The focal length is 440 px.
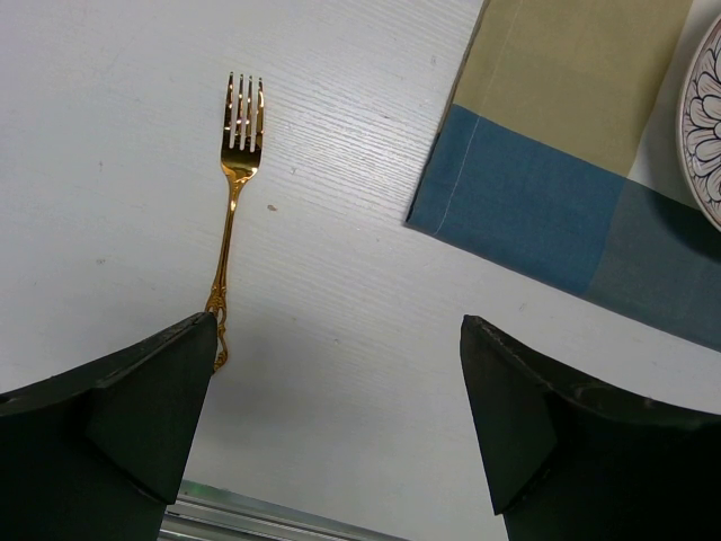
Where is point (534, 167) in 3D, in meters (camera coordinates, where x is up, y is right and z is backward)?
(0.078, 0.133, -0.320)

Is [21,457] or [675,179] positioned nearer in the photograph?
[21,457]

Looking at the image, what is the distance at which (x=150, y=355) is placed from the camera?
0.342 ft

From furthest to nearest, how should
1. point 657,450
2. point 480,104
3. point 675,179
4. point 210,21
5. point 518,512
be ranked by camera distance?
point 675,179, point 480,104, point 210,21, point 518,512, point 657,450

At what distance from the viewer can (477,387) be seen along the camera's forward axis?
0.128 m

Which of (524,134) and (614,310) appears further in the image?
(614,310)

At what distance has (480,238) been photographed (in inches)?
12.65

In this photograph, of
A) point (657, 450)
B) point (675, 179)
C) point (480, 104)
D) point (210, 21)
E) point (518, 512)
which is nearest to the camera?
point (657, 450)

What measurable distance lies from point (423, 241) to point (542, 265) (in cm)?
9.3

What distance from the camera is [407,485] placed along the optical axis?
34.1cm

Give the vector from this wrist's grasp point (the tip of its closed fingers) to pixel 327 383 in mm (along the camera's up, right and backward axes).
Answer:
(-63, -13, -175)

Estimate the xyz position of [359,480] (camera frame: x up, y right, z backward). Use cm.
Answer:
(-15.7, 0.6, -33.6)

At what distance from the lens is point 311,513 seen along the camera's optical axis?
335 mm

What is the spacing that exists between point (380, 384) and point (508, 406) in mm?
233

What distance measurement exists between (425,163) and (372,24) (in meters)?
0.101

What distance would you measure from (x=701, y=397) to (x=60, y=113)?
52.6 cm

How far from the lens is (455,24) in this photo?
0.305m

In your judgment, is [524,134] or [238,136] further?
[524,134]

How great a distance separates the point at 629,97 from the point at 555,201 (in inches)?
3.68

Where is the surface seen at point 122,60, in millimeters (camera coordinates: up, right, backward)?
(140, -150, -285)

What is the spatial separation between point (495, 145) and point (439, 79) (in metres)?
0.061

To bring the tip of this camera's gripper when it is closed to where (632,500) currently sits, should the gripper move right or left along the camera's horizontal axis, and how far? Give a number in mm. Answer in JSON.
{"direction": "right", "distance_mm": 44}

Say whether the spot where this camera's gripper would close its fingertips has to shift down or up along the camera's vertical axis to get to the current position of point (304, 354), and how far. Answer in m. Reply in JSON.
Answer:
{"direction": "down", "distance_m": 0.041}

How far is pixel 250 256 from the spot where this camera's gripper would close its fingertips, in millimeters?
174

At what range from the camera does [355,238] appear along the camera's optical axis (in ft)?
1.032

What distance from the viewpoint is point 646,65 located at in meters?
0.321

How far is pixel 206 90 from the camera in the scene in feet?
0.961
